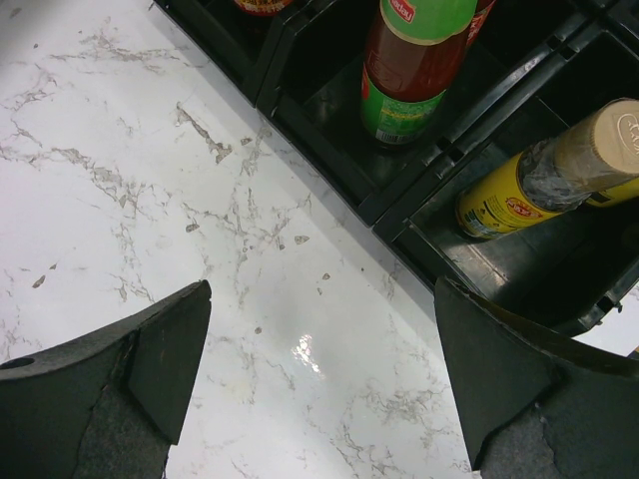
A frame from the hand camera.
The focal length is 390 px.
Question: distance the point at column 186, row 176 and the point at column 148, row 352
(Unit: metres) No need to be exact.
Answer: 0.23 m.

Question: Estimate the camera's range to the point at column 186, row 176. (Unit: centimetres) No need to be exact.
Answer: 31 cm.

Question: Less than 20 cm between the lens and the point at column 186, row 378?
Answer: Yes.

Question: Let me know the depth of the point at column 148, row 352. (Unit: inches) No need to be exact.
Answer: 4 in.

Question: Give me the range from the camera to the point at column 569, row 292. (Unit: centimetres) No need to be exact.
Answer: 24 cm.

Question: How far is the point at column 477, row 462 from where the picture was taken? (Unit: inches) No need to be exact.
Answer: 4 in.

